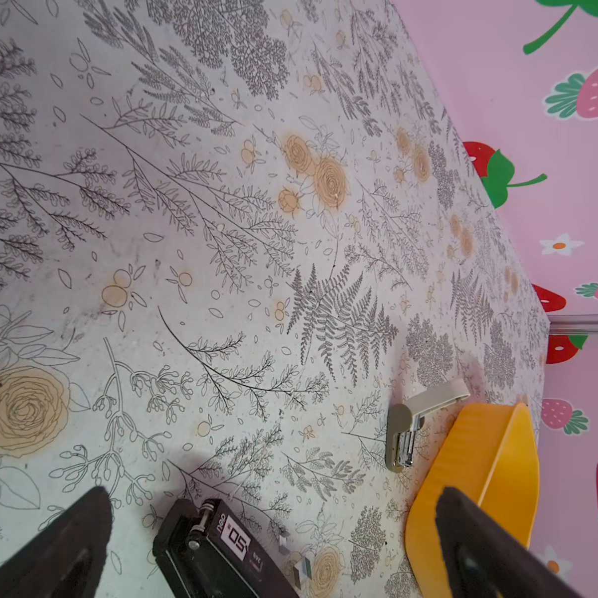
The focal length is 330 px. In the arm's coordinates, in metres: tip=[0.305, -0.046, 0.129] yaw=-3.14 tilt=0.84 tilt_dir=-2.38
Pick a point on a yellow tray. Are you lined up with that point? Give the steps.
Yellow tray: at (487, 459)
Spot straight below the gripper: (135, 424)
Offset right in the picture ≈ 0.351 m
Offset up in the picture ≈ -0.079 m
Picture right, in the arm's axes = (cos(yaw), sin(yaw)) = (cos(-3.14), sin(-3.14)) = (-1.000, -0.002)
Picture up, in the arm's axes = (-sin(yaw), cos(yaw)) = (0.002, -1.000)
Move = offset right * picture right + offset up * picture up = 0.351 * (-1.000, -0.002) + (-0.079) * (0.002, -1.000) = (-0.351, 0.078) m
Target = tip + move = (0.305, -0.046) + (-0.351, 0.078) = (-0.046, 0.032) m
Length of the move = sqrt((-0.351)^2 + 0.078^2) = 0.360 m
Lined up (within 0.02 m)? 0.360 >= 0.02, so no
